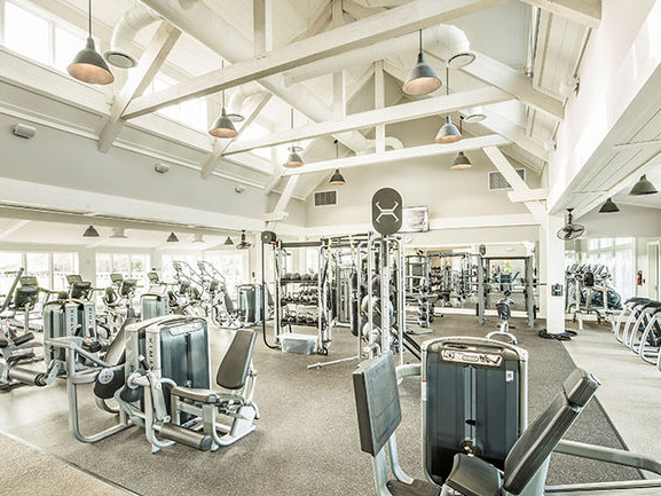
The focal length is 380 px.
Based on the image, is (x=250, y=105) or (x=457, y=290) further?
(x=457, y=290)

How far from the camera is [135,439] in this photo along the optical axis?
3.19m

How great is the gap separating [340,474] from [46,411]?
10.6 ft

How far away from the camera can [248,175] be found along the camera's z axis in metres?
9.61

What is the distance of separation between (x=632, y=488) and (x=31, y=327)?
1084 cm

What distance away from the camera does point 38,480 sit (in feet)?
8.42

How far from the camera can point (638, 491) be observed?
194cm

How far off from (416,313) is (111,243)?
34.3ft

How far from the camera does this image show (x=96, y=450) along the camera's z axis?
2.98 metres

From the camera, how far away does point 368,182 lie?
38.8 ft

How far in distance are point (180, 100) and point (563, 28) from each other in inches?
183

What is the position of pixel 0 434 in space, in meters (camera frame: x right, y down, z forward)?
(-2.93, 1.65, 3.23)

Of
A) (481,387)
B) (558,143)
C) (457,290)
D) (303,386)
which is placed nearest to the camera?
(481,387)

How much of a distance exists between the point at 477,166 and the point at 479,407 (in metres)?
9.47

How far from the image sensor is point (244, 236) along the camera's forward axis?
435 inches

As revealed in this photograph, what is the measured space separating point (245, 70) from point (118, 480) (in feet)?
13.8

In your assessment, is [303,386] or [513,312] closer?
[303,386]

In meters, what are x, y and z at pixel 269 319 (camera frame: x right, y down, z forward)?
(-1.52, 1.75, 9.28)

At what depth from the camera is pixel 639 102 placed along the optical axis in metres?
2.50

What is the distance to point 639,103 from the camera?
99.0 inches

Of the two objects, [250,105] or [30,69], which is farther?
[250,105]

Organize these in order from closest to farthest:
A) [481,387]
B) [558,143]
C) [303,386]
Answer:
[481,387]
[303,386]
[558,143]

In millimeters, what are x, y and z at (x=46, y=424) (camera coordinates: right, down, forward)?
(-2706, 1674, 3489)
